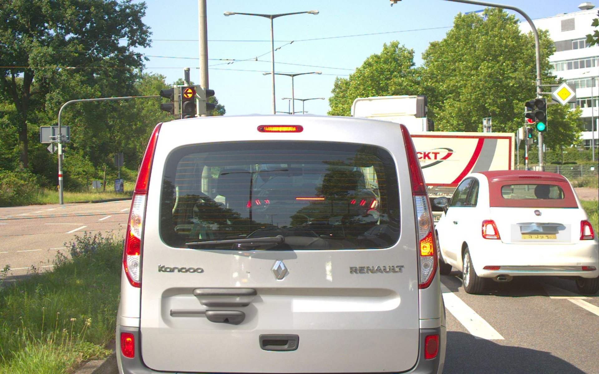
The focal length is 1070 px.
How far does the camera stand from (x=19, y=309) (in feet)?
31.7

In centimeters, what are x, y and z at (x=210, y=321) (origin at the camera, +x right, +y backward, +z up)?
(-45, -552, -71)

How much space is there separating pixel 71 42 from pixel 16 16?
4453 mm

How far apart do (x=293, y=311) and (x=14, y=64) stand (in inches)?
2677

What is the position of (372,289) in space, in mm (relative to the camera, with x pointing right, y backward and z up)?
(372, -5334, -524)

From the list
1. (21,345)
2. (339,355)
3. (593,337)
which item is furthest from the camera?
(593,337)

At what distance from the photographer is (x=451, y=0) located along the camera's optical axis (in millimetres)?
24534

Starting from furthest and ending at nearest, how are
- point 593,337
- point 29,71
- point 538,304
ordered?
point 29,71 > point 538,304 > point 593,337

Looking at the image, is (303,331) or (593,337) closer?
(303,331)

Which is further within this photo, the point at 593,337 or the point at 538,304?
the point at 538,304

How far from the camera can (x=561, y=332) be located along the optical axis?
33.1 feet

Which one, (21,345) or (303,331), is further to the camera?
(21,345)

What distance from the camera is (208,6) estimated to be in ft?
78.5

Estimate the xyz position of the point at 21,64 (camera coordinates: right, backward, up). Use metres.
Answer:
(-18.33, -71.03, 7.84)

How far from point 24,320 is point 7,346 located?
4.63 feet

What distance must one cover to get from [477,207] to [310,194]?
8116 millimetres

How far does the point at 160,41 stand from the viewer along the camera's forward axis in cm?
7500

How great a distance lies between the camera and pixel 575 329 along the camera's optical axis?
1019cm

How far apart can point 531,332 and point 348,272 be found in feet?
16.9

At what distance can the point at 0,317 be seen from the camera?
30.5ft

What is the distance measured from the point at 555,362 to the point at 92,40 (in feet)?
225

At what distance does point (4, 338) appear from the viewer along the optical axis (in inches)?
300

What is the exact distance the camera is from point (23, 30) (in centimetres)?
7292
